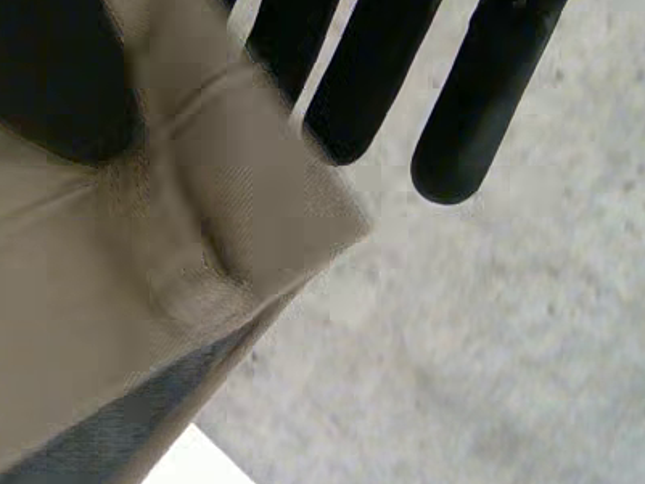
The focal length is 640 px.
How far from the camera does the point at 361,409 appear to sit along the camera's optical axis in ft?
1.735

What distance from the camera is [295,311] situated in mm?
533

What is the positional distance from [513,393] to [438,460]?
0.079m

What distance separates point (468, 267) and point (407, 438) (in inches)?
5.63

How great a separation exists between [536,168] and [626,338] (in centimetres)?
14.0

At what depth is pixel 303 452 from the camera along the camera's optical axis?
21.11 inches

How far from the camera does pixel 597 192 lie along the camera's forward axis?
499 mm

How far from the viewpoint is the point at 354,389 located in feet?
1.736

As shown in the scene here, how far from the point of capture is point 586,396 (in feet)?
1.660

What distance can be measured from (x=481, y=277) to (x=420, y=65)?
0.574 ft

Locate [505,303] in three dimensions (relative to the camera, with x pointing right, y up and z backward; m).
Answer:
(0.139, -0.046, -0.512)

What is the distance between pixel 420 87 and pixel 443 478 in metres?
0.307

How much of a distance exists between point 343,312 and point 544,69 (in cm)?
24.6

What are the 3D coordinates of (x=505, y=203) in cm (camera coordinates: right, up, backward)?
(14.0, 3.1, -50.9)

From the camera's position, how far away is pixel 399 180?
20.40 inches

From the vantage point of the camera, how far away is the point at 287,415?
1.760ft

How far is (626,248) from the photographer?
498mm

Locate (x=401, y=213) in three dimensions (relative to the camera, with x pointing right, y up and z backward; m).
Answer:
(0.062, 0.024, -0.519)
